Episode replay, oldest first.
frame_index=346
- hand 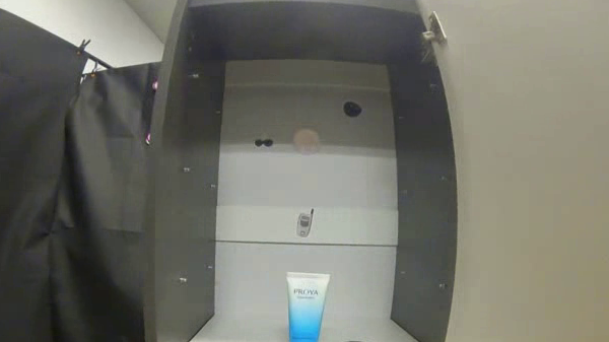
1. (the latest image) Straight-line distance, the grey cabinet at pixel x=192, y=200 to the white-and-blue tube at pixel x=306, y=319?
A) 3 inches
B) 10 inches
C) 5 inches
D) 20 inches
B
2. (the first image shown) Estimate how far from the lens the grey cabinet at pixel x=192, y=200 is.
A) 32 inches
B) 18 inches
B
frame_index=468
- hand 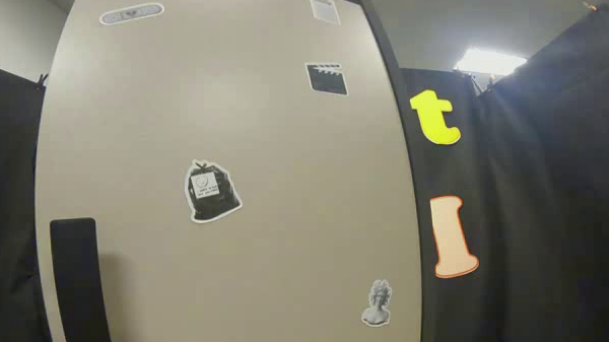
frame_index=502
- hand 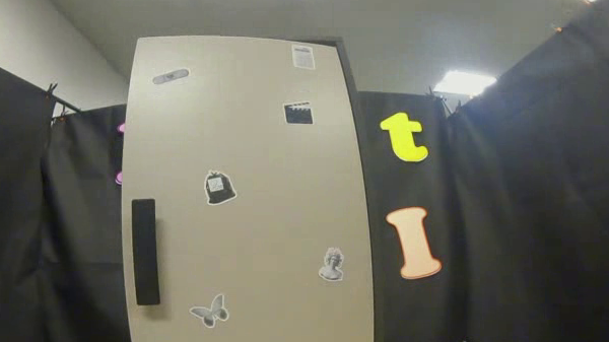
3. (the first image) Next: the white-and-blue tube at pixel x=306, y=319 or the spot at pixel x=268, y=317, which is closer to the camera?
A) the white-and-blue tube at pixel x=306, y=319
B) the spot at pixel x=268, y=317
A
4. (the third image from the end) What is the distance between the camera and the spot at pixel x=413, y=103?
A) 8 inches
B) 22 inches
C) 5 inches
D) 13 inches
B
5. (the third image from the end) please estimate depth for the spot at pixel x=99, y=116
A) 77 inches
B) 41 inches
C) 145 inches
B
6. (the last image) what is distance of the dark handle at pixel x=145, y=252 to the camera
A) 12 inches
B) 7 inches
A
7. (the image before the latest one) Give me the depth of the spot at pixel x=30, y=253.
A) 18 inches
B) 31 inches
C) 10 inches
B
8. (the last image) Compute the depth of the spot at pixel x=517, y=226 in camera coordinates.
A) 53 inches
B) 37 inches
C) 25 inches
B
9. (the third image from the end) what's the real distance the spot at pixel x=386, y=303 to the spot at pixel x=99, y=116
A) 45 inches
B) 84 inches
A
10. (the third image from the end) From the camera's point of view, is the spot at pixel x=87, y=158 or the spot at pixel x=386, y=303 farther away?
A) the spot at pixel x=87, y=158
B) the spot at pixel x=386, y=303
A
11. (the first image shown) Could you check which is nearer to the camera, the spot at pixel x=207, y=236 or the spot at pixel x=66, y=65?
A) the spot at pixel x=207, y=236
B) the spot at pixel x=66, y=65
A
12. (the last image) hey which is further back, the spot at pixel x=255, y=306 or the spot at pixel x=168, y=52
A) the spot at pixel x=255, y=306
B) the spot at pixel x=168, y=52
B
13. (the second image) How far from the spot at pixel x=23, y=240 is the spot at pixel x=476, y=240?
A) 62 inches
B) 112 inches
A
